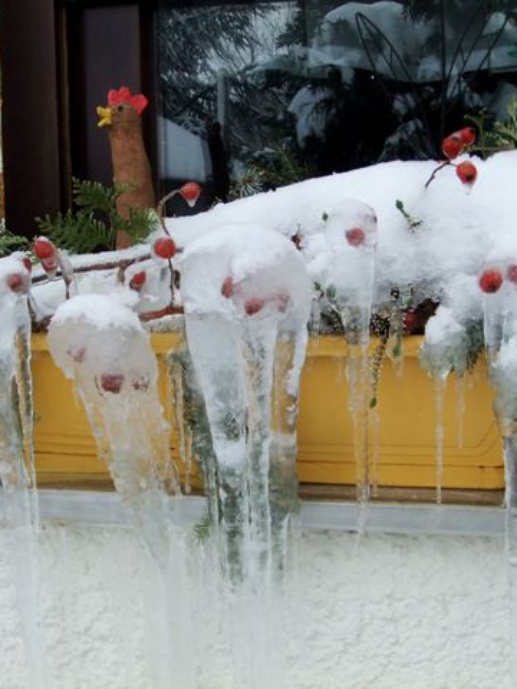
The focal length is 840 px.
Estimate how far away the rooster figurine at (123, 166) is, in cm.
115.4
